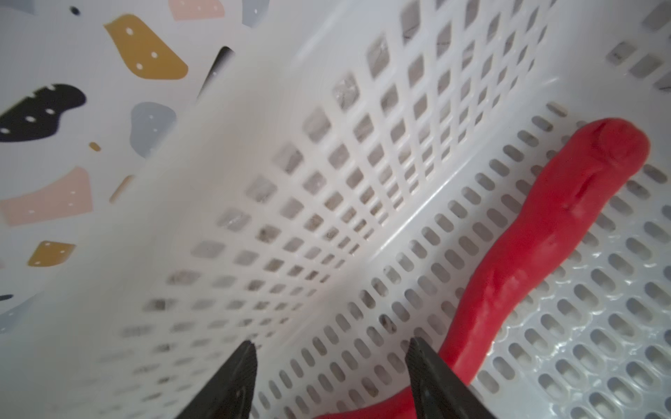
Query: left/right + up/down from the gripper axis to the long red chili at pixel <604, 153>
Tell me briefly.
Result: Shift it 4.9 inches to the right and 2.6 inches up.
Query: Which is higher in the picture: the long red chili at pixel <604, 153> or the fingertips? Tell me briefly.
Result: In the picture, the long red chili at pixel <604, 153> appears higher than the fingertips.
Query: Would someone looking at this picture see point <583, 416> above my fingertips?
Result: No.
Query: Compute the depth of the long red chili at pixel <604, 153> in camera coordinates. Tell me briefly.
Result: It's 4.1 inches away.
